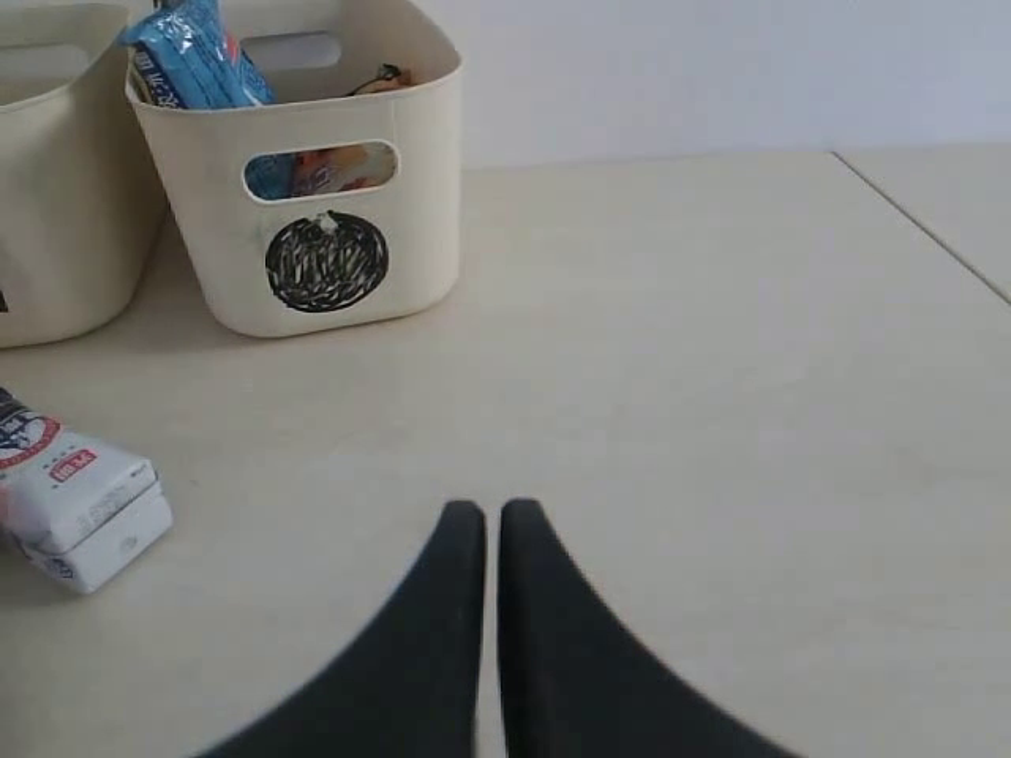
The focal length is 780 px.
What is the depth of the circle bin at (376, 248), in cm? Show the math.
Actual size ≈ 15.7 cm
Edges: (158, 168), (458, 168)
Size in pixels = 458 - 158 = 300 px
Distance = focal length × actual size / size in pixels = 780 × 15.7 / 300 = 40.8 cm
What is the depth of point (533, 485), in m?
0.37
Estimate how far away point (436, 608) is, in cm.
8.4
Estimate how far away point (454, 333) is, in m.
0.47
